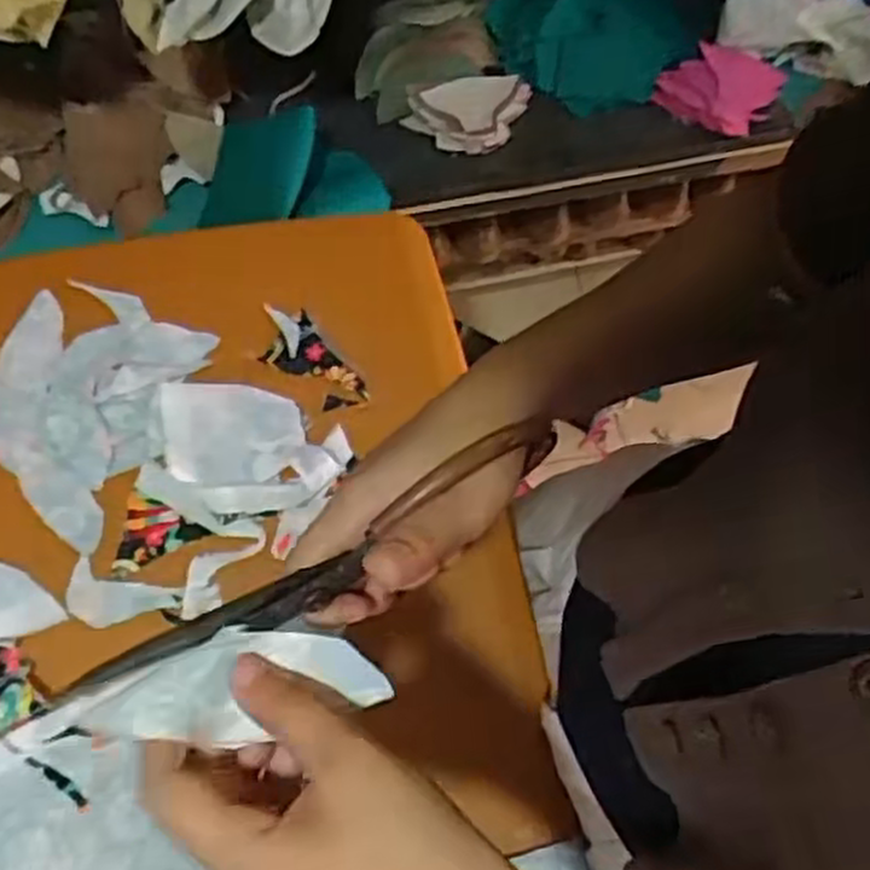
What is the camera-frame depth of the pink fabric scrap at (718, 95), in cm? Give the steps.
Edge pixels: (658, 76), (763, 117)
Physical size parallel to the image plane ≈ 10.4 cm
Size in pixels = √((763 - 658)² + (117 - 76)²) = 113 px
Focal length ≈ 900 px
Depth = focal length · physical size / size in pixels = 900 · 10.4 / 113 = 82.8 cm
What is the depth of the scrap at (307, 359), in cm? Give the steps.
Edge pixels: (264, 303), (351, 407)
Physical size parallel to the image plane ≈ 9.5 cm
Size in pixels = √((351 - 264)² + (407 - 303)²) = 136 px
Depth = focal length · physical size / size in pixels = 900 · 9.5 / 136 = 62.9 cm
